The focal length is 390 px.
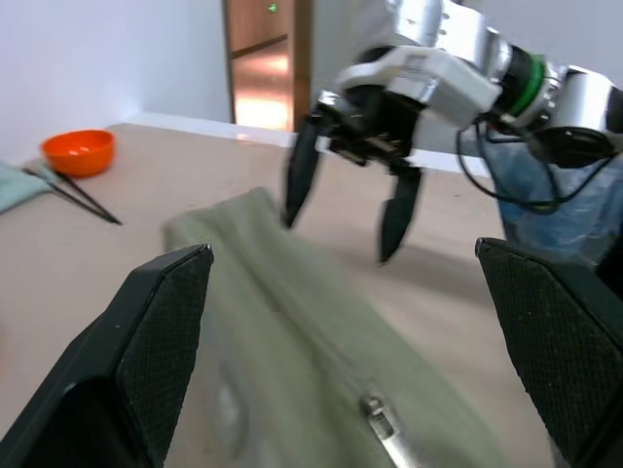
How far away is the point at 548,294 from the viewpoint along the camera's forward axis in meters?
0.073

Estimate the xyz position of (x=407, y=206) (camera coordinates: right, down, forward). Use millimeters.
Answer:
(68, -20, 283)

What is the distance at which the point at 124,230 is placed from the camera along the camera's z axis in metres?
0.476

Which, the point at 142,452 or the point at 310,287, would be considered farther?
the point at 310,287

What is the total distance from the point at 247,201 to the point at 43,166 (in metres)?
0.322

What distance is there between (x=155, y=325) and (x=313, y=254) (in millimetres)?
383

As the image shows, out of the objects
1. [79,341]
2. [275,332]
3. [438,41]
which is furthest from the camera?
[275,332]

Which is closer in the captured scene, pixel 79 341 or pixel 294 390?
pixel 79 341

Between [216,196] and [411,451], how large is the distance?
0.412m

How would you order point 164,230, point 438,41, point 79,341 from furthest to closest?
point 164,230 → point 438,41 → point 79,341

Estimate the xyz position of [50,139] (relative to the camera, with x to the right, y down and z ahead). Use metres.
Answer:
(-0.419, -0.147, 0.591)

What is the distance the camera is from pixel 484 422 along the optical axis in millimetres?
289

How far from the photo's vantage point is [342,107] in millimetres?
256

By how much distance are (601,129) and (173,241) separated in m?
0.439

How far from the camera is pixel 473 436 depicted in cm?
28.0

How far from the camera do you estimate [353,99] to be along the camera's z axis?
260 millimetres

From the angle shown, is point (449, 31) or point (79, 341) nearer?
point (79, 341)

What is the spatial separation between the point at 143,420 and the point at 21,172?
2.137 ft

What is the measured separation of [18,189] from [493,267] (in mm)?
615

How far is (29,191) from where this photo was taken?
0.518 m

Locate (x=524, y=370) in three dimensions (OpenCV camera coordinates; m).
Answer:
(0.044, 0.029, 0.079)

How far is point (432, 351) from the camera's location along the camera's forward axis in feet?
1.128

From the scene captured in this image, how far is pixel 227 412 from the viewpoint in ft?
0.919
